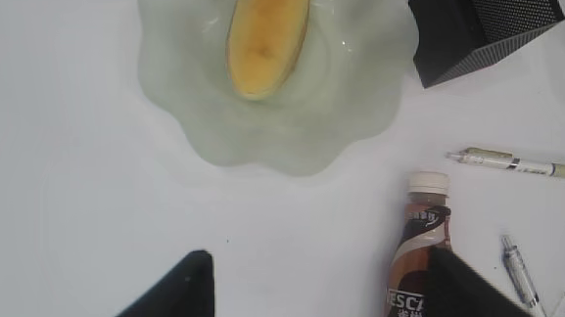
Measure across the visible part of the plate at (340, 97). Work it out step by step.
Actual size: about 20.8 cm
Edges: (139, 56), (411, 56)
Size in pixels = 411 - 139 = 272 px
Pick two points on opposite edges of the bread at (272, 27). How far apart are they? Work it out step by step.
Actual size: about 5.6 cm
Edges: (233, 16), (304, 37)
Size in pixels = sqrt((304 - 233)^2 + (37 - 16)^2) = 74 px
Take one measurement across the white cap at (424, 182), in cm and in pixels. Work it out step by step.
Actual size: about 3.1 cm
Edges: (409, 181), (448, 184)
Size in pixels = sqrt((448 - 409)^2 + (184 - 181)^2) = 39 px
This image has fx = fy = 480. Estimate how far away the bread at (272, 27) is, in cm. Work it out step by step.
Depth = focal length * actual size / size in pixels = 480 * 5.6 / 74 = 36.3 cm
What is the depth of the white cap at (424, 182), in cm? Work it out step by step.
Depth = focal length * actual size / size in pixels = 480 * 3.1 / 39 = 38.2 cm
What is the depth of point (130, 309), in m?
0.089
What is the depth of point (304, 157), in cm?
37.7
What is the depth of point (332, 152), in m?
0.371
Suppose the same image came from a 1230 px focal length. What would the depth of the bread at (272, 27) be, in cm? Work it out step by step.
Depth = focal length * actual size / size in pixels = 1230 * 5.6 / 74 = 93.1 cm
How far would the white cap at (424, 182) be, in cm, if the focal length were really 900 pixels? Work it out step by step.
Depth = focal length * actual size / size in pixels = 900 * 3.1 / 39 = 71.5 cm
